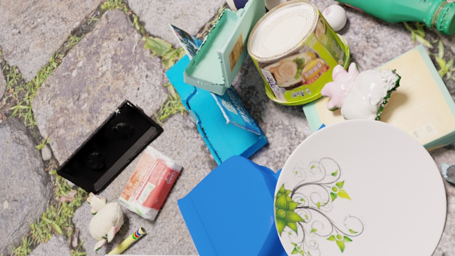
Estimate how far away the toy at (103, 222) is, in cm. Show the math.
Opposite edges: (92, 193), (95, 250)
Real size ≈ 10.3 cm
Size in the image = √((95 − 92)² + (250 − 193)²) = 57 px
Focal length ≈ 480 px
Distance from the camera = focal length × real size ÷ size in the image = 480 × 10.3 ÷ 57 = 86.7 cm
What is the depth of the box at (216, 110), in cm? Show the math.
Opposite edges: (170, 25), (253, 154)
Real size ≈ 25.5 cm
Size in the image = √((253 − 170)² + (154 − 25)²) = 153 px
Distance from the camera = focal length × real size ÷ size in the image = 480 × 25.5 ÷ 153 = 80.0 cm
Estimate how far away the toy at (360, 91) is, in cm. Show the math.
Opposite edges: (321, 89), (396, 89)
Real size ≈ 10.4 cm
Size in the image = 396 − 321 = 75 px
Distance from the camera = focal length × real size ÷ size in the image = 480 × 10.4 ÷ 75 = 66.6 cm
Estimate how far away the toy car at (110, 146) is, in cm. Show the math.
Opposite edges: (145, 113), (75, 184)
Real size ≈ 18.8 cm
Size in the image = √((145 − 75)² + (184 − 113)²) = 100 px
Distance from the camera = focal length × real size ÷ size in the image = 480 × 18.8 ÷ 100 = 90.2 cm
